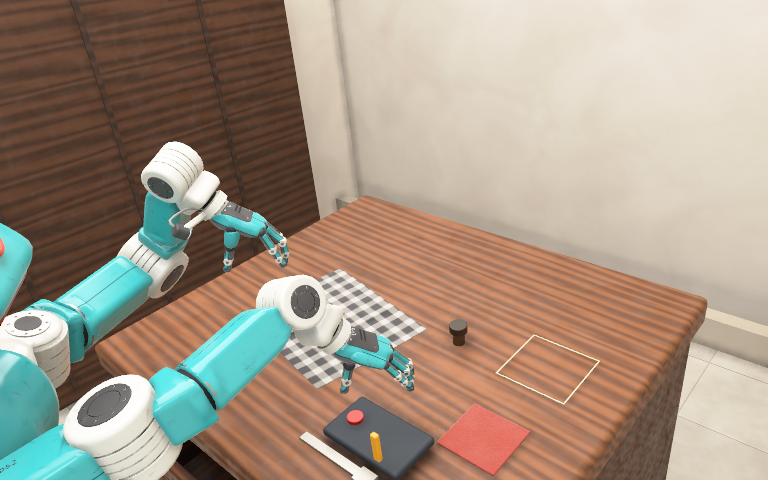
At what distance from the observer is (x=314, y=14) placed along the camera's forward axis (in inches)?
113.42

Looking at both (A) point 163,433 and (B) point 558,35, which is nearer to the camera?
(A) point 163,433

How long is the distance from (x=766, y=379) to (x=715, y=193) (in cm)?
63.4

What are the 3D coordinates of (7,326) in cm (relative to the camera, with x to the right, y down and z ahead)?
(-44.3, 10.2, 73.7)

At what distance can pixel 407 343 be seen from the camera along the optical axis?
1138mm

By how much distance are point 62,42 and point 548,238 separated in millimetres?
1957

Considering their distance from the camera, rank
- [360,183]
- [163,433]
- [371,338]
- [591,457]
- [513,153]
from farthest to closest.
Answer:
[360,183] → [513,153] → [591,457] → [371,338] → [163,433]

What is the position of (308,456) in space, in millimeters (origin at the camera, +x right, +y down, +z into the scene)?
(-112, 322, 931)

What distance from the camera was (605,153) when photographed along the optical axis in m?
2.347

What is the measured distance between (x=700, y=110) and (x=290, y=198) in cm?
165.4

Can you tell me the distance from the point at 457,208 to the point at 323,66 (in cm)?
93.5

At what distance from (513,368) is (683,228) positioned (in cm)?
151.4

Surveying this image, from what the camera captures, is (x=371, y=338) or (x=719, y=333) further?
(x=719, y=333)

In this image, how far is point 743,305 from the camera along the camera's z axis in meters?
2.240

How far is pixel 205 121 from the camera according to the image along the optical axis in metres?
2.377

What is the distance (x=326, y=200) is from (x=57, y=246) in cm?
143.4

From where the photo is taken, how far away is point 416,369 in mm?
1074

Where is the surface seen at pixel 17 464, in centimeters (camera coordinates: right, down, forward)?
(-31.3, 19.2, 53.5)

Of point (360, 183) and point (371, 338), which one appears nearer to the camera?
point (371, 338)

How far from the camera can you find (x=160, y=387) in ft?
1.885

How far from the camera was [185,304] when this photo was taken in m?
1.321

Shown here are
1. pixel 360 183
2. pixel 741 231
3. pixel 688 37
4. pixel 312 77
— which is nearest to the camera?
pixel 688 37

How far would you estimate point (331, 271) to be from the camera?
1379mm
